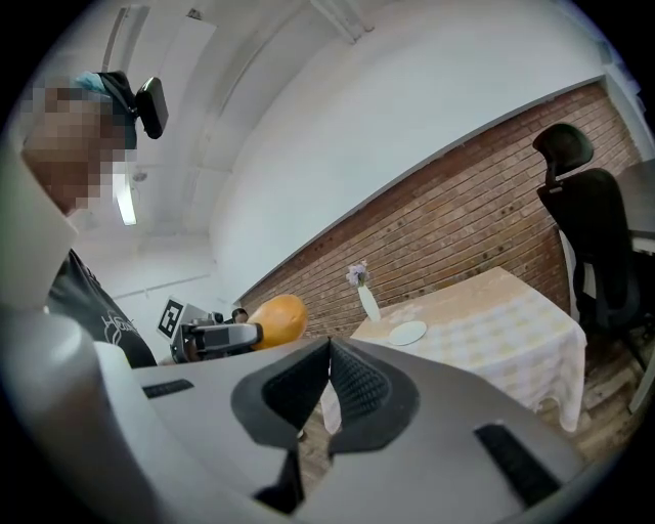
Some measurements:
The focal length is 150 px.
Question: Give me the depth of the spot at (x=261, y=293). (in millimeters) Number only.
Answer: 2158

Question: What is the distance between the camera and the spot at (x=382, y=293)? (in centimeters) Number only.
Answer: 110.8

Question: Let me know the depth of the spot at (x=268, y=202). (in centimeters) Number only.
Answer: 147.8

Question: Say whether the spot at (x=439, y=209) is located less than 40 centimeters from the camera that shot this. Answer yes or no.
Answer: No

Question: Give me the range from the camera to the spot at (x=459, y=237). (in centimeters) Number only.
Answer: 75.9

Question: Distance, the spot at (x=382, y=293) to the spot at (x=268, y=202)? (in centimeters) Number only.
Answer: 138.2

